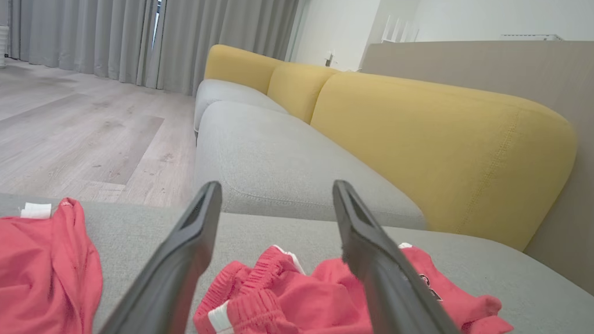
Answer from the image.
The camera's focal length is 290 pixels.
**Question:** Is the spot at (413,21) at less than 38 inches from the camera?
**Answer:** No.

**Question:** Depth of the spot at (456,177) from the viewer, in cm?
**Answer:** Around 76.9 centimetres.

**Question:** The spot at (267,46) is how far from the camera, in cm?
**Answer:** Around 349.6 centimetres.

